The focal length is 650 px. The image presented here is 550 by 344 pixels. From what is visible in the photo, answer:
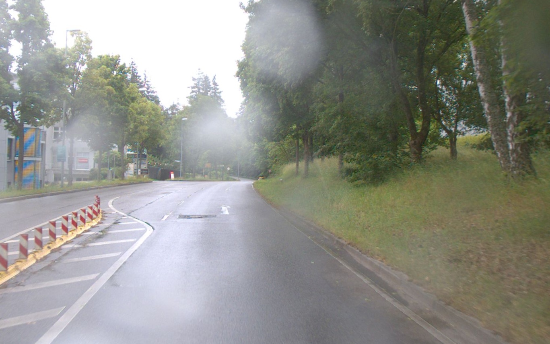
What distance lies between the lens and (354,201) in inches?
705

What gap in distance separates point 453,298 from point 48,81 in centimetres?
2680

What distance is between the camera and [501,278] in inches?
292

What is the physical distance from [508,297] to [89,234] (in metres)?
9.61

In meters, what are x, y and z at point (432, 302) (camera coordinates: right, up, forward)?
(1.65, -1.31, 6.99)

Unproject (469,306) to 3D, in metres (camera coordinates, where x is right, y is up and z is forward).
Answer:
(1.87, -1.23, 6.40)

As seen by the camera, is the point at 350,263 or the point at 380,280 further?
the point at 350,263

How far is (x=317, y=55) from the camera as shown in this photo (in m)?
25.6

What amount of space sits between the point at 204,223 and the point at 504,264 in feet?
33.4

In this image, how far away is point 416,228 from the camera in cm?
1184

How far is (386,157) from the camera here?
68.6ft

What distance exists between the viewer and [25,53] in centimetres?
2994

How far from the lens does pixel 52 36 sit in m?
31.6

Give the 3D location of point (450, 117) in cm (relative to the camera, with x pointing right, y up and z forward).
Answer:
(705, 210, 2663)

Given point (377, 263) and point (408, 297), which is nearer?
point (408, 297)

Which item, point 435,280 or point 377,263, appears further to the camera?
point 377,263

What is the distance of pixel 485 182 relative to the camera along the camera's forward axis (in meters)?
15.2

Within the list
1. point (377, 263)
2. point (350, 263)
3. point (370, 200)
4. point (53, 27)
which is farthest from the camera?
point (53, 27)

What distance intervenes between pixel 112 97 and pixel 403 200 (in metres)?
35.3

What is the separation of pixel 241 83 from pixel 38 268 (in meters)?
52.3

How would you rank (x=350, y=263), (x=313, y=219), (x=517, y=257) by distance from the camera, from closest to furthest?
(x=517, y=257), (x=350, y=263), (x=313, y=219)

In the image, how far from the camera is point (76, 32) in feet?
117

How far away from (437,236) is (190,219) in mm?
8964
